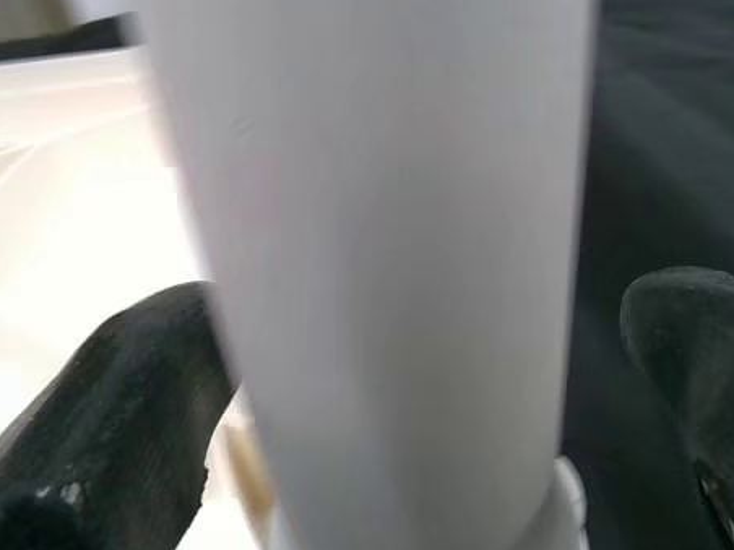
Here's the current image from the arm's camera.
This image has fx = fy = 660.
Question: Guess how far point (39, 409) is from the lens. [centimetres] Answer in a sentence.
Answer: It's about 6.5 cm away.

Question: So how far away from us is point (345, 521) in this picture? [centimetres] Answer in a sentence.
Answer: The camera is 7.7 cm from point (345, 521).

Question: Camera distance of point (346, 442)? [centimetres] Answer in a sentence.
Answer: It's roughly 7.0 cm from the lens.

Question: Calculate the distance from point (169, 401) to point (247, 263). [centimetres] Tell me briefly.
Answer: roughly 1.8 cm

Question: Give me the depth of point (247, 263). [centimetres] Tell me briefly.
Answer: 6.3 cm or so.

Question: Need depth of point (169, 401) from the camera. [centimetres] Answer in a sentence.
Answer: I'd estimate 7.0 cm.

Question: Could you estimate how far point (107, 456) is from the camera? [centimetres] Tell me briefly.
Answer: Somewhere near 6.3 cm.

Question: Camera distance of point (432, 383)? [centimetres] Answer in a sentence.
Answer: The depth is 6.2 cm.

